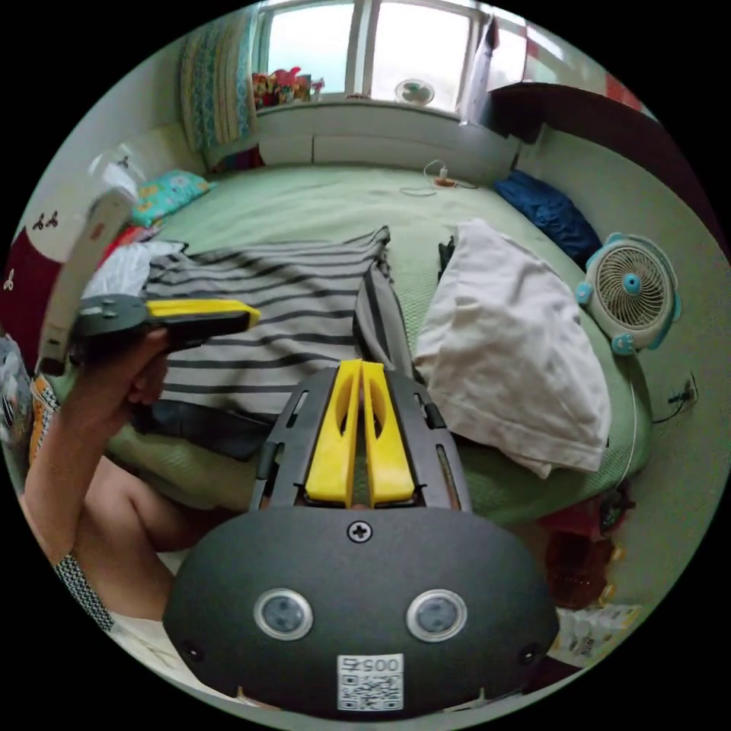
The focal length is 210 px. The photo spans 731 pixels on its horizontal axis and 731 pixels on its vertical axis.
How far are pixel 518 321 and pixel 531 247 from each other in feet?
2.312

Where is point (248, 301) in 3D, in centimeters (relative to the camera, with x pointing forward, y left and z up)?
(35.7, 22.5, 12.7)

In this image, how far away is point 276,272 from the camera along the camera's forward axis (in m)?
0.371

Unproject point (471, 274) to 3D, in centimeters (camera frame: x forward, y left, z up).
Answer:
(28.1, -15.7, 14.0)

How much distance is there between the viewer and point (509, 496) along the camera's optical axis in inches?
9.49

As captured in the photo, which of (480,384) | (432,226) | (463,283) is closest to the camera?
(480,384)

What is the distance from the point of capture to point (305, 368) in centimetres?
28.3

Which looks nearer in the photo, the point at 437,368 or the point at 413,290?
the point at 437,368

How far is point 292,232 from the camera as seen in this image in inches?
19.15

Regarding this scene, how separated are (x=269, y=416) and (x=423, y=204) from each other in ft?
2.967

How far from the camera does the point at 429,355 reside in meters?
0.265

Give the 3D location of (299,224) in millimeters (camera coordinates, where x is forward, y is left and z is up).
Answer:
(514, 195, 412)

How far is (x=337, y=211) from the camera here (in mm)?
576

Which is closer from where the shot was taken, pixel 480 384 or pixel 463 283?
pixel 480 384

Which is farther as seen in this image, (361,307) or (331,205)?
(331,205)

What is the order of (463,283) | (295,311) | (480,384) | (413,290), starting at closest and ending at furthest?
1. (480,384)
2. (463,283)
3. (295,311)
4. (413,290)

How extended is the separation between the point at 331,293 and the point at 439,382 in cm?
21.6

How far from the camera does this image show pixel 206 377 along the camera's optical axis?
0.275m

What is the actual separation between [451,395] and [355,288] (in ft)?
0.733

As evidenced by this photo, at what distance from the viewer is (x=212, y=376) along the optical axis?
27.6cm

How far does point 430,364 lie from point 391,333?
0.081 meters

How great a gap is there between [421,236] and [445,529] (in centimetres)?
62.1

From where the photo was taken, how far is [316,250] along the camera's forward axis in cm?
41.1
